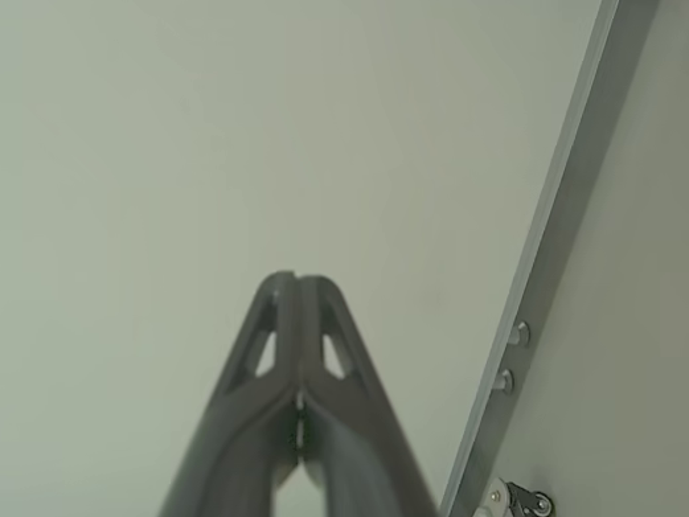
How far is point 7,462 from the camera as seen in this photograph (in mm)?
767

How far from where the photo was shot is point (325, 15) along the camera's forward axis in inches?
22.72

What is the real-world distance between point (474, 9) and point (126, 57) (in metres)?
0.327

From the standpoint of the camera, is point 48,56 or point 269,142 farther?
point 269,142

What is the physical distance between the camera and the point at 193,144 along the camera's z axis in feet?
1.991

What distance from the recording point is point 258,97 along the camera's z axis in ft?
1.967

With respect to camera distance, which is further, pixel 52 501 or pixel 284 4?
pixel 52 501

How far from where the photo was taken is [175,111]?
0.586 meters

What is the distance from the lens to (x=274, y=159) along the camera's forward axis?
633 mm

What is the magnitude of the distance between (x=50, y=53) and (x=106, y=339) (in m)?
0.316

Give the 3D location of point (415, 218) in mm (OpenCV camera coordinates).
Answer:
(78, -44, 720)

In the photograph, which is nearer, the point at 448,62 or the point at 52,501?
the point at 448,62

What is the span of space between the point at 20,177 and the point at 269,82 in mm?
255

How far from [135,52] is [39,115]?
10.9 centimetres

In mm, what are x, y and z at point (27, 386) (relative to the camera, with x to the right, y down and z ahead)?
(-363, 148, 714)

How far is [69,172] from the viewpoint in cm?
59.5

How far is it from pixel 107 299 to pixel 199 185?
0.547 ft

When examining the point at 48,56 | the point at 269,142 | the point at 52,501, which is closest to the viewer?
the point at 48,56

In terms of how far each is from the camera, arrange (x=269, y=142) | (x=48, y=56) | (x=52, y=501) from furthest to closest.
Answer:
(x=52, y=501) > (x=269, y=142) > (x=48, y=56)

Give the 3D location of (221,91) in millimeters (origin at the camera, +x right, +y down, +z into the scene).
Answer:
(-113, -155, 588)

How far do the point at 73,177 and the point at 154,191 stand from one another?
78 mm

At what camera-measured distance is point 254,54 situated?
576mm

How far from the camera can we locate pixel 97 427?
0.771 m
